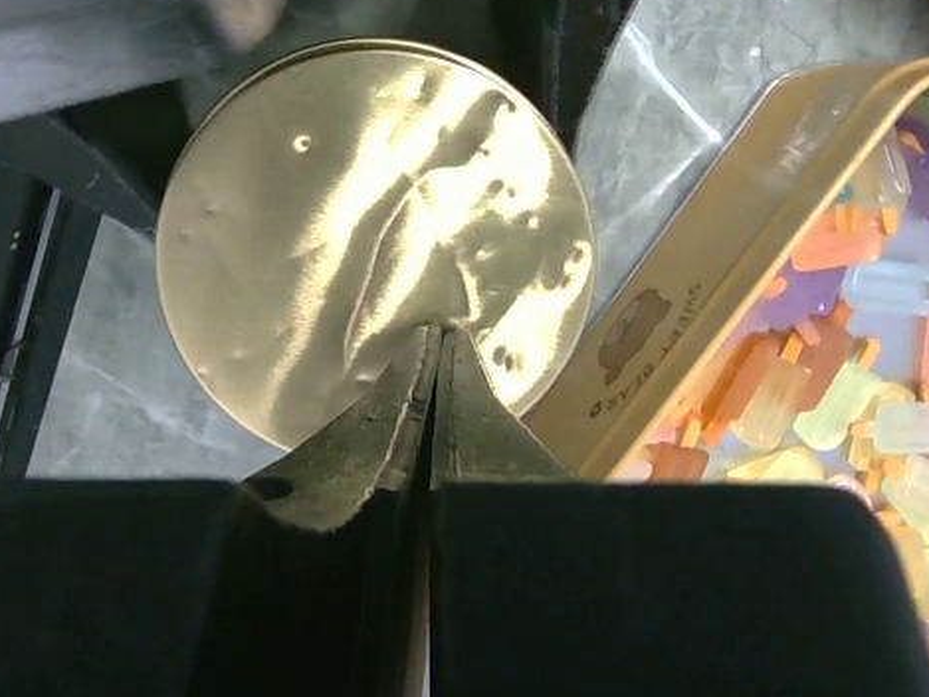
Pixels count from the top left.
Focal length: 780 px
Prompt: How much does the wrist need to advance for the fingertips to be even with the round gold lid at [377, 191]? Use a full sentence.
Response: Looking down the gripper's axis, the fingertips are behind the round gold lid at [377, 191] by 1.6 cm.

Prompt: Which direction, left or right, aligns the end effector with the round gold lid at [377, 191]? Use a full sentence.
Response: Aligning the TCP with the round gold lid at [377, 191] requires a shift to the left.

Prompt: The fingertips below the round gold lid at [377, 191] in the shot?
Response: Yes.

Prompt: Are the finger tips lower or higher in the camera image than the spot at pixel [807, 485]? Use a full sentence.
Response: The finger tips are higher in the camera image.

